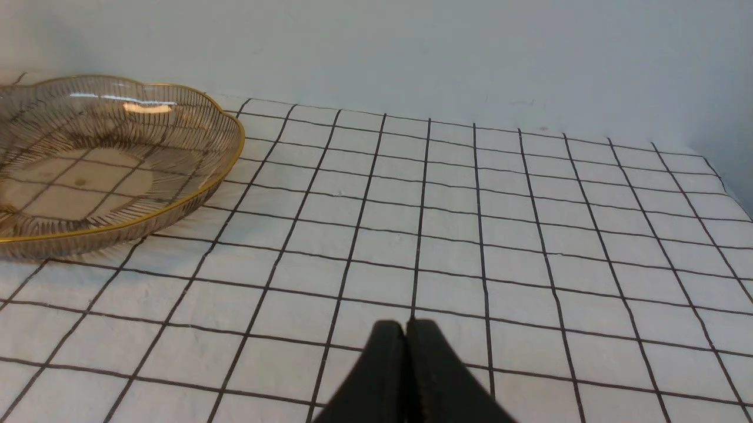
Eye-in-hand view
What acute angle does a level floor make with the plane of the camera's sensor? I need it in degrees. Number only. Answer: 55
